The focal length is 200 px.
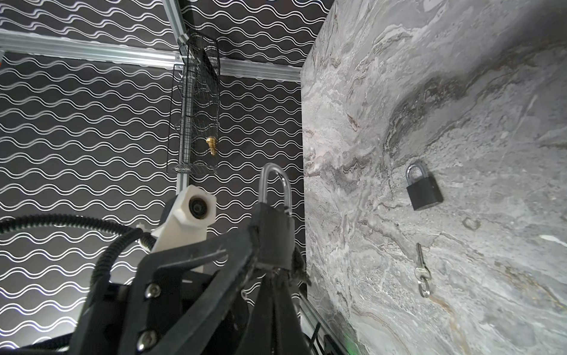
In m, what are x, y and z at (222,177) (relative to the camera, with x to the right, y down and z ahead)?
(-0.208, 0.000, 0.663)

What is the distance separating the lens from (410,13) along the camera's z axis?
0.866ft

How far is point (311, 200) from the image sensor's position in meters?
0.59

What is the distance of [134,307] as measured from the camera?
98mm

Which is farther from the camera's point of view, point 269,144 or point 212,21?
point 269,144

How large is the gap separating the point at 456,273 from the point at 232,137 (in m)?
0.63

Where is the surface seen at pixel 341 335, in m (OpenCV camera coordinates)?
(0.117, 0.302, 0.425)

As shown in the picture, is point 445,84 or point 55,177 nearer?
point 445,84

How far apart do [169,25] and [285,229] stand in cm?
71.3

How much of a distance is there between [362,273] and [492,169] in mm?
244

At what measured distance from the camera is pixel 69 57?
23.39 inches

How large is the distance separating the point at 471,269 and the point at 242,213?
562 millimetres

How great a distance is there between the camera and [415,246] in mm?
256

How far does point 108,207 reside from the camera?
0.56m

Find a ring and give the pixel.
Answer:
[421,271]

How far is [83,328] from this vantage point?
9.3 cm

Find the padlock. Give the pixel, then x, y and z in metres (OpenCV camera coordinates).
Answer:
(271, 234), at (-0.007, 0.027, 0.104)

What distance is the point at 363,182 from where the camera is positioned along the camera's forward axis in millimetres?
359

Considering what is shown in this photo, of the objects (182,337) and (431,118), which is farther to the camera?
(431,118)
